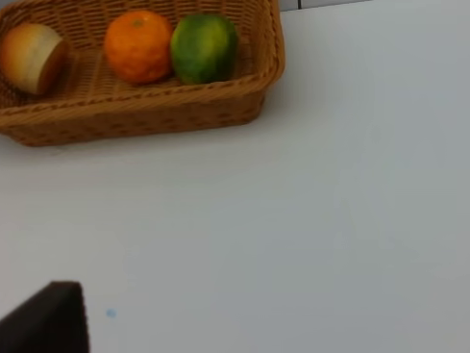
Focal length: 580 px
**depth from camera for the round fruit at (136, 45)
Answer in centimeters. Spell it out.**
Fifty-seven centimetres

**Can you estimate how wide the round fruit at (136, 45) actually is in centimeters? Spell it out.**
Six centimetres

